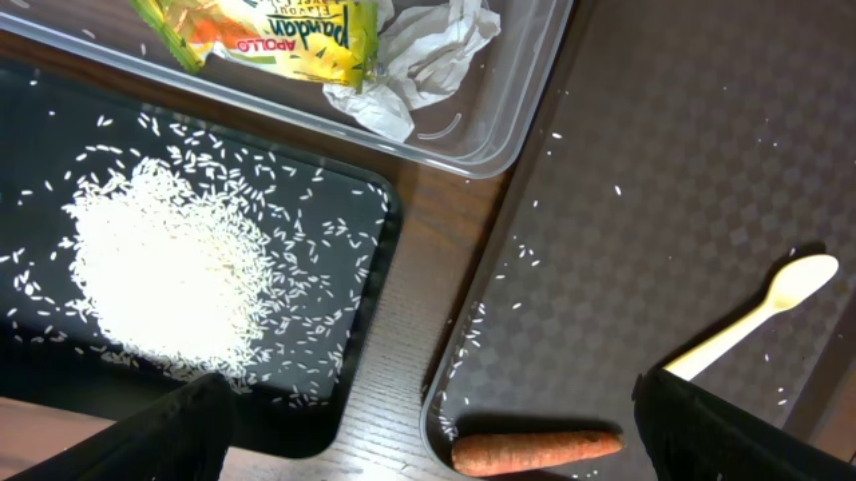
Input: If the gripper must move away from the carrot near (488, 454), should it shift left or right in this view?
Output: Left.
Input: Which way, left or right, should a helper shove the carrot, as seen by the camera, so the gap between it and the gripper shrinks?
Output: Left.
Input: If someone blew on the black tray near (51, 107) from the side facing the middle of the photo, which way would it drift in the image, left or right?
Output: Left.
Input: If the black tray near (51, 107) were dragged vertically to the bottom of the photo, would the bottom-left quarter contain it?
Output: Yes.
